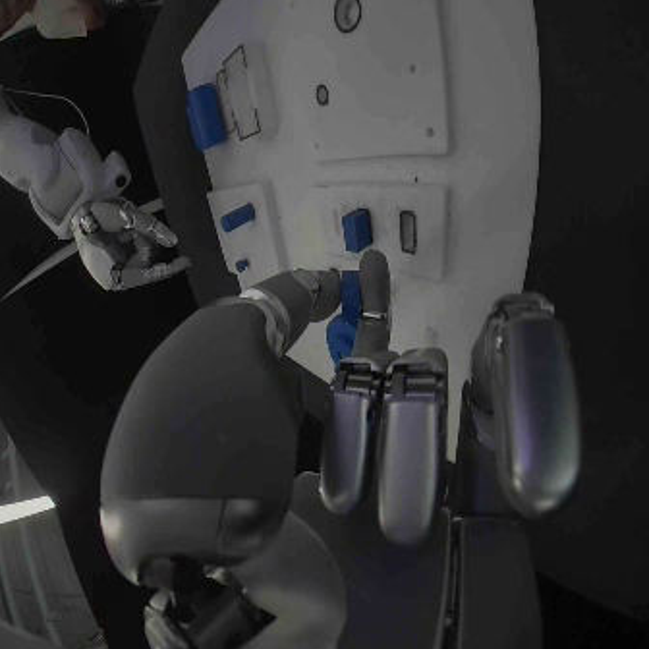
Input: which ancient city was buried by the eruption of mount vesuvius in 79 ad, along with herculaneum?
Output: pompeii
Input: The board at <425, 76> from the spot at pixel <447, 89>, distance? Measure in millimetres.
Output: They're about 13 millimetres apart.
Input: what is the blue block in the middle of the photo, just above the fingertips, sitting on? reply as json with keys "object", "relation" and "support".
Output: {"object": "blue block", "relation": "on", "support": "white board"}
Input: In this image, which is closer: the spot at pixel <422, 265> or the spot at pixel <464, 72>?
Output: Should be the spot at pixel <464, 72>.
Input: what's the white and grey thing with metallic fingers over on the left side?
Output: another robot arm and hand
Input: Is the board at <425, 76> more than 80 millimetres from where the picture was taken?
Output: yes
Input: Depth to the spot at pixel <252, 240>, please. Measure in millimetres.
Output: Roughly 304 millimetres from the viewpoint.
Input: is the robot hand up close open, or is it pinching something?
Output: it's pinching a blue piece between its thumb and a finger.
